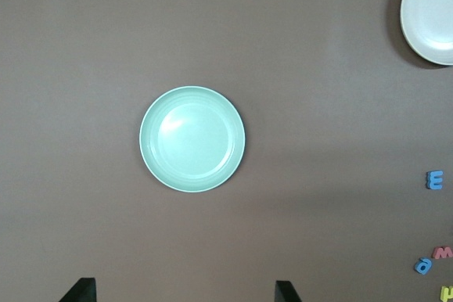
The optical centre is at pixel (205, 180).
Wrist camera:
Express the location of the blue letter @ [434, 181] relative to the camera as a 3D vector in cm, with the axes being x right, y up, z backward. (45.7, -0.2, -59.9)
